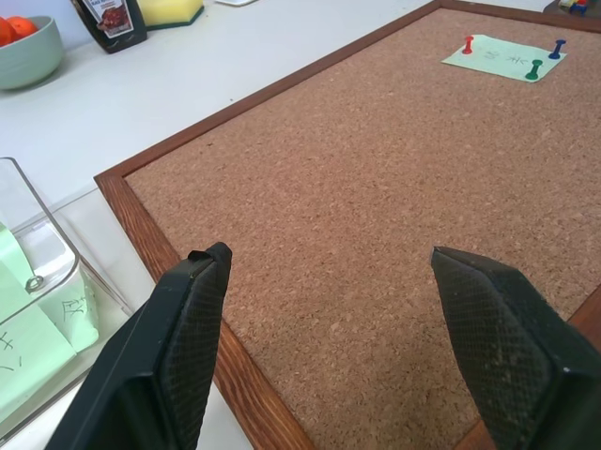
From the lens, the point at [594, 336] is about 14 cm away.
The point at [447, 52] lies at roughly 32 cm from the camera.
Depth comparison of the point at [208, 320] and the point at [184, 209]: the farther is the point at [184, 209].
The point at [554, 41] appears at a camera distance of 30 cm.
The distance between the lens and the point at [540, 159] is 21 cm.
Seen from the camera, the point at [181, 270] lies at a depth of 8 cm.
